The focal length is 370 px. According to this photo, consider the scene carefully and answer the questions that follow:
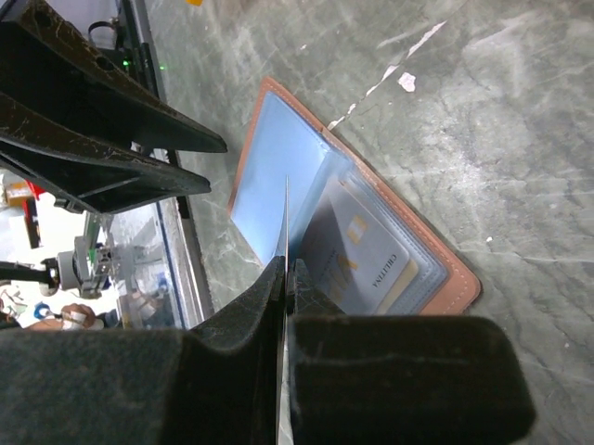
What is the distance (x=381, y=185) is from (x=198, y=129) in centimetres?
12.7

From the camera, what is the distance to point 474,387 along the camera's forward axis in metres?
0.030

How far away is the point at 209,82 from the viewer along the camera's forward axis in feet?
0.950

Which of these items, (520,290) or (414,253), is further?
(414,253)

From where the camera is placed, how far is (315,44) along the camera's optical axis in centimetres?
18.3

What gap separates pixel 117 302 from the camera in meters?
0.805

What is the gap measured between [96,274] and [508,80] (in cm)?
96.7

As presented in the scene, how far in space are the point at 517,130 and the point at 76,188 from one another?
0.766 ft

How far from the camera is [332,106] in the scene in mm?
177

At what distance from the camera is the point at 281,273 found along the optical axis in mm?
122

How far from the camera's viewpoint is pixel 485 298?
12.5cm

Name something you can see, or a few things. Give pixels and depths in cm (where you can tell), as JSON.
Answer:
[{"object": "credit card", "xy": [287, 218]}, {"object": "holder", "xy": [446, 270], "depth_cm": 13.2}]

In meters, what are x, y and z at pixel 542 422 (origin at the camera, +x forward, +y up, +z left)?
(0.114, -0.064, -0.075)

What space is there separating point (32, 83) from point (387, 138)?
193mm

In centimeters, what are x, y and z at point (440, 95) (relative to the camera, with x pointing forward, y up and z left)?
(13.1, 4.5, -4.9)

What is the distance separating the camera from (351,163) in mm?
164

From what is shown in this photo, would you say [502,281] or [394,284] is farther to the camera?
[394,284]

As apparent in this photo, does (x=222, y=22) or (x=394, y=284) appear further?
(x=222, y=22)
